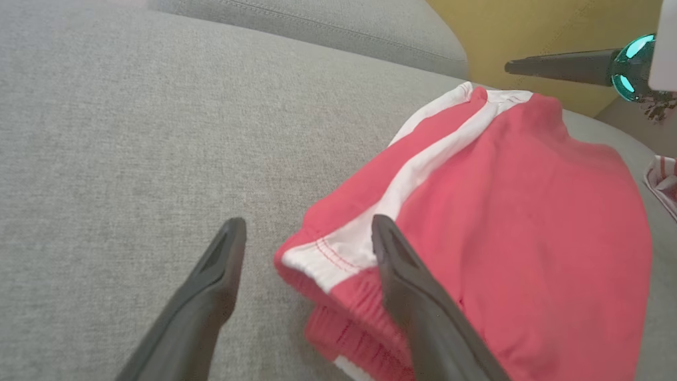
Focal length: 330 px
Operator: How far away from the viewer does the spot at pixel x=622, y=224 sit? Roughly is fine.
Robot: The camera sees the spot at pixel x=622, y=224 at a depth of 21 cm.
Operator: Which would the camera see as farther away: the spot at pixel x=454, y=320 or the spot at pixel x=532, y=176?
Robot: Depth comparison of the spot at pixel x=454, y=320 and the spot at pixel x=532, y=176: the farther is the spot at pixel x=532, y=176.
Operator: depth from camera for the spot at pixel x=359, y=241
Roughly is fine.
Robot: Relative to the camera, the spot at pixel x=359, y=241 sits at a depth of 12 cm.
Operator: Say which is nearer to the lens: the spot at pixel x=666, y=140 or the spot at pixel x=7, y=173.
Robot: Of the spot at pixel x=666, y=140 and the spot at pixel x=7, y=173, the camera is closer to the spot at pixel x=7, y=173.
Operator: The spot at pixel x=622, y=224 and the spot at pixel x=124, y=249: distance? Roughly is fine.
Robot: The estimated distance from the spot at pixel x=124, y=249 to the spot at pixel x=622, y=224 is 28 cm.
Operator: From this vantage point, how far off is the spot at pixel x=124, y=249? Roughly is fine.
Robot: From where the picture was taken, the spot at pixel x=124, y=249 is about 12 cm away.
